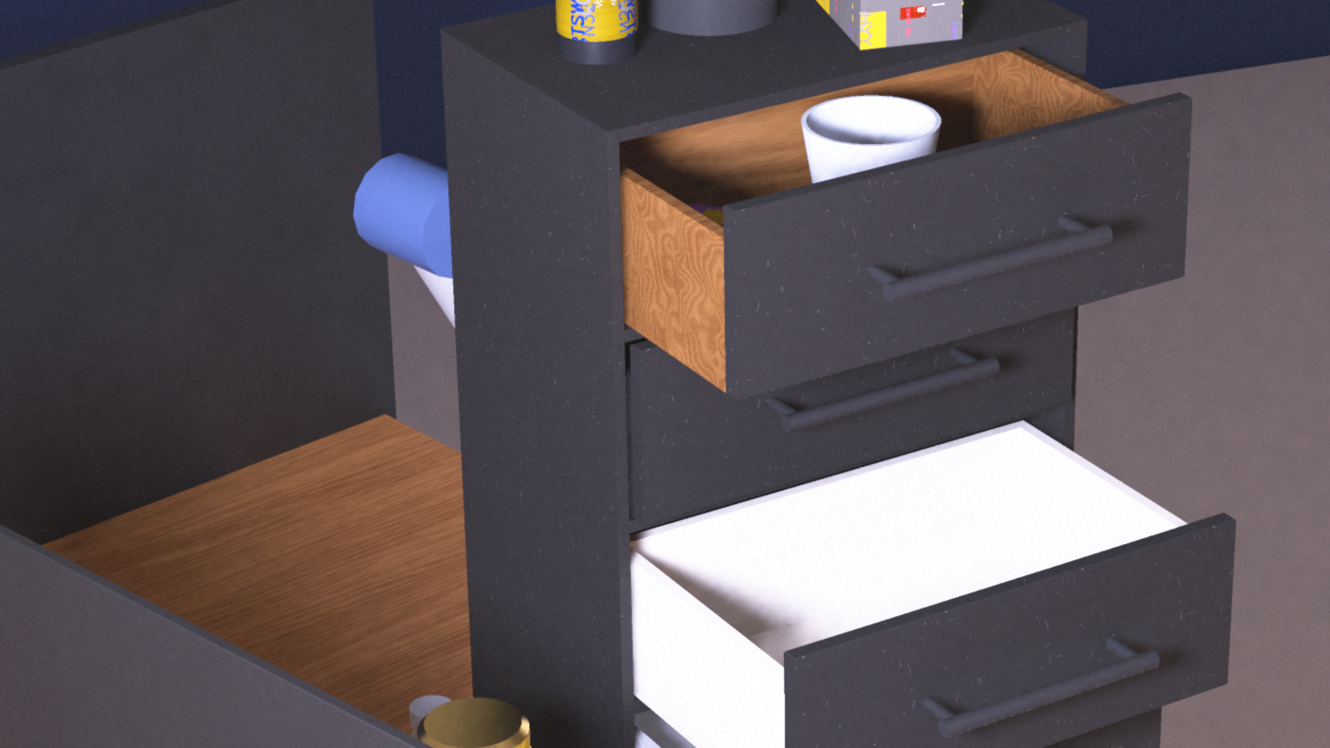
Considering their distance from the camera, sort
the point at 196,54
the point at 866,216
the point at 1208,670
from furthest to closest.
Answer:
the point at 196,54 → the point at 1208,670 → the point at 866,216

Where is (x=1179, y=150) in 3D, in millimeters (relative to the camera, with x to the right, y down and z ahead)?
(309, -134, 2197)

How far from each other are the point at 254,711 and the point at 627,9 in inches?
20.15

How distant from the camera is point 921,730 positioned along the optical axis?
7.141 ft

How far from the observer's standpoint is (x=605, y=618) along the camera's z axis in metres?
2.283

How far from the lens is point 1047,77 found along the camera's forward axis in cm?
229.7

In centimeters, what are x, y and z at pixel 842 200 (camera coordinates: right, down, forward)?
(10.1, -9.9, 207.8)

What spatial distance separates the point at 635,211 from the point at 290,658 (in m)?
0.857

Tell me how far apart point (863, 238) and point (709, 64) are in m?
0.192

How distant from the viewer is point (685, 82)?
2199 millimetres

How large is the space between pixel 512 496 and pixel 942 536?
290 mm

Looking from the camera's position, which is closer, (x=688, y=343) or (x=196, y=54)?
(x=688, y=343)

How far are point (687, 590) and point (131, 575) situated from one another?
2.742 feet

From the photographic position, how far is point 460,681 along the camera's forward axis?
9.371 ft

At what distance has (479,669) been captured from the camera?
2.475 metres

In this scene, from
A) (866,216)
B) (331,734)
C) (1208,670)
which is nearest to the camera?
(331,734)

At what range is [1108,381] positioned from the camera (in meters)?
5.248

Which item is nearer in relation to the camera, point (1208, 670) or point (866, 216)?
point (866, 216)

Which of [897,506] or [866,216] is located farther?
[897,506]

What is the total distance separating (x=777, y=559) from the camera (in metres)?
2.353

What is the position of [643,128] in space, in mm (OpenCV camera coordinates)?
(-13, -144, 2140)

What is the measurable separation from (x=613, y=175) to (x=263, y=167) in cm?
102.0

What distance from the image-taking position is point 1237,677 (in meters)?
4.480
